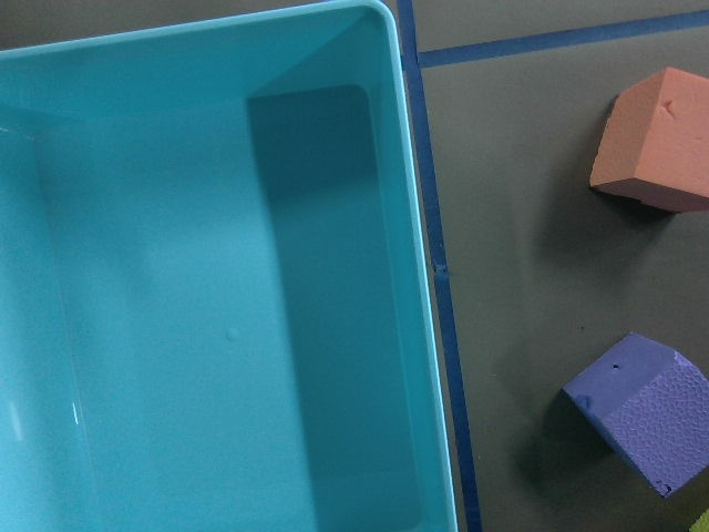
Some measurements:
Input: camera to the spot at pixel x=669, y=155 distance pls
(A) 518 millimeters
(B) 150 millimeters
(C) 278 millimeters
Output: C
Input: Based on this photo, what's the distance between the spot at pixel x=685, y=238 and the spot at pixel x=373, y=247?
(A) 205 millimeters
(B) 978 millimeters
(C) 448 millimeters
(D) 2137 millimeters
Output: A
Input: Distance from camera to the spot at pixel x=458, y=399 minus distance to the spot at pixel x=636, y=116: what is it?
(A) 99 millimeters
(B) 15 millimeters
(C) 28 millimeters
(D) 52 millimeters
Output: D
Input: How far does the spot at pixel x=131, y=242 lie from the point of view of this shot?
(A) 208 millimeters
(B) 341 millimeters
Output: B
Input: Checking: how far is the spot at pixel x=685, y=238 from my camera right now?
(A) 602 millimeters
(B) 1074 millimeters
(C) 338 millimeters
(D) 1913 millimeters
Output: C
Input: For this image, determine the depth of the spot at pixel x=373, y=247.
(A) 340 millimeters
(B) 167 millimeters
(C) 82 millimeters
Output: A
Input: Need depth of the spot at pixel x=358, y=242 from the camera.
(A) 106 millimeters
(B) 59 millimeters
(C) 190 millimeters
(D) 340 millimeters
Output: D
Input: Straight-line distance, the spot at pixel x=131, y=242 to the spot at pixel x=636, y=116?
(A) 160 millimeters
(B) 80 millimeters
(C) 321 millimeters
Output: C
